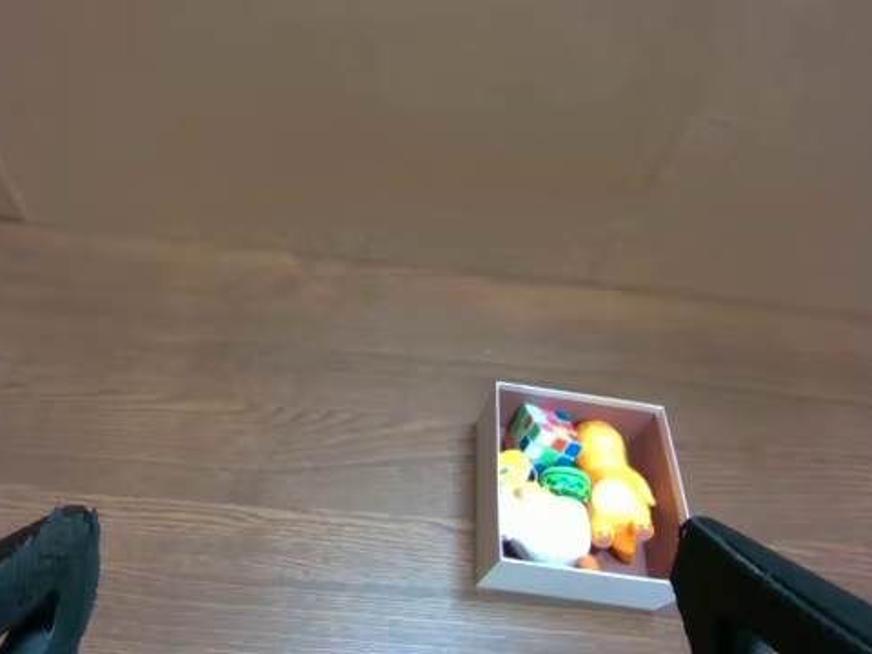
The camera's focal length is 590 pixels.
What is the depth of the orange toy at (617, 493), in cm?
60.3
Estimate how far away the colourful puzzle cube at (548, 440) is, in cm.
61.5
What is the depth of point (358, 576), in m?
0.59
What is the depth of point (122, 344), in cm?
71.0
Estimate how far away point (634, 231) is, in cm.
80.3
